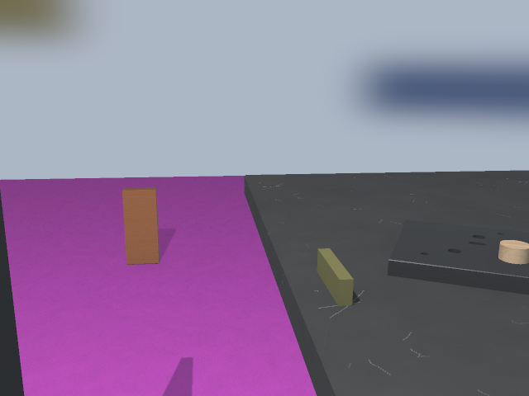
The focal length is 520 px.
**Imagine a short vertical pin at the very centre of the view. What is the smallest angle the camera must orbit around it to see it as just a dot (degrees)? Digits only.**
76

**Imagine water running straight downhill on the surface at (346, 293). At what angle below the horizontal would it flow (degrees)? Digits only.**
90

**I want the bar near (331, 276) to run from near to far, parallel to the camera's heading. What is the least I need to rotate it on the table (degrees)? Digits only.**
8

